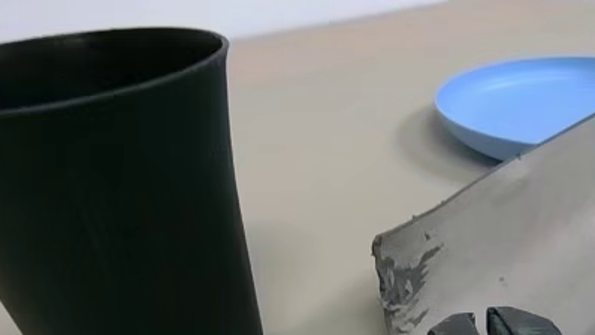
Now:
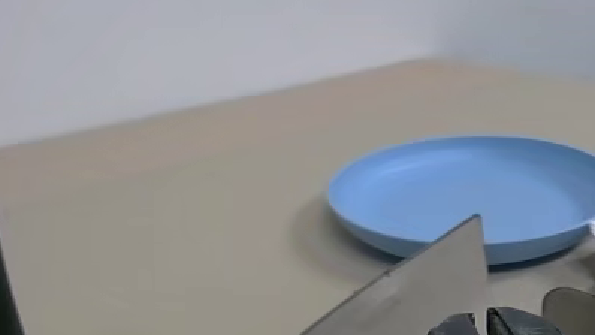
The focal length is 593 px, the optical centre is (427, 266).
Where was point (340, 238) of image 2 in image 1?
[441, 143]
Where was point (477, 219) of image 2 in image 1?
out of view
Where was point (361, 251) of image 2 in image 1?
[467, 157]
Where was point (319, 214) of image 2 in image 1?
[424, 120]
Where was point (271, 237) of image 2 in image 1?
[378, 142]
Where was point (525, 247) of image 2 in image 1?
out of view
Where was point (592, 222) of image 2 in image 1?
out of view
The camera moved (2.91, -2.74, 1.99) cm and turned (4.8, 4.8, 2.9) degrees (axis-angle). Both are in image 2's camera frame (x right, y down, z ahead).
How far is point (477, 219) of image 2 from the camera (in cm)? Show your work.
Match in image 1: out of view, so can't triangulate
Depth ≈ 25.1 cm
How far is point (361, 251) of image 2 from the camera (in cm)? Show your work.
Match in image 1: (467, 157)
Lens distortion: small
With the camera's turn undone = (467, 157) rotated by (-4.8, -4.8, -2.9) degrees = (413, 207)
Disparity in x = 413 - 361 = 52 px
Pixels from centre = 413 - 427 = -14 px
Depth = (focal length × move right - pixels from centre × move ahead) / disparity = (593 × 2.91 - (-14) × 1.99) / 52 = (1725.63 - (-27.86)) / 52 = 1753.49 / 52 = 33.7 cm
